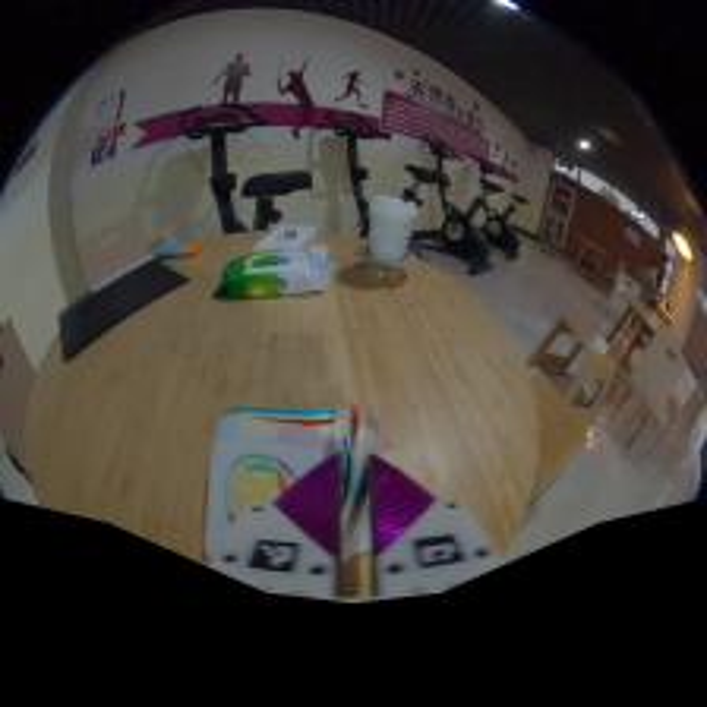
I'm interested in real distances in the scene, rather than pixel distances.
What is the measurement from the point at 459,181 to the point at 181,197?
3.656m

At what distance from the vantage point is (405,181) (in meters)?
2.683

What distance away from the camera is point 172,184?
1.280m

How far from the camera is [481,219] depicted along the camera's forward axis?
160.69 inches

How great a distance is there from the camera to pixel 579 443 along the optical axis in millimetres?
651

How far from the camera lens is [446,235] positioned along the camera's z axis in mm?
2917

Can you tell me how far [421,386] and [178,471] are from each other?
0.280 meters

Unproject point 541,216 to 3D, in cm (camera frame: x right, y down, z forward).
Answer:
(474.4, -344.9, 510.6)

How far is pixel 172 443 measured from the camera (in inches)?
8.73

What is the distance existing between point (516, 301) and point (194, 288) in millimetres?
2906

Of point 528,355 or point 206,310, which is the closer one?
point 206,310

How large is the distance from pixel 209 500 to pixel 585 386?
232.6cm

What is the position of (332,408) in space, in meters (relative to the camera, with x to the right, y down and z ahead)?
(-0.022, 0.058, 0.282)

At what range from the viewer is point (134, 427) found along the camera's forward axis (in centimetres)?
22.2

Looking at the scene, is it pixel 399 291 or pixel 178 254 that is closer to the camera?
pixel 399 291

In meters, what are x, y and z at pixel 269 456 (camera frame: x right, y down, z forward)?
(-0.071, 0.088, 0.215)

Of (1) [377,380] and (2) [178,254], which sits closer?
(1) [377,380]

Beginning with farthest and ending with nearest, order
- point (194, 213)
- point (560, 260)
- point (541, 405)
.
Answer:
1. point (560, 260)
2. point (194, 213)
3. point (541, 405)

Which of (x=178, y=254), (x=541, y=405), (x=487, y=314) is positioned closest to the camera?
(x=487, y=314)

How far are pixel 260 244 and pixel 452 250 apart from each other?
3.007 m

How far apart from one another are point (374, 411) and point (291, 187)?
0.990m

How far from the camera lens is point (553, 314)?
7.983 ft

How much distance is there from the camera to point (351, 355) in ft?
1.143
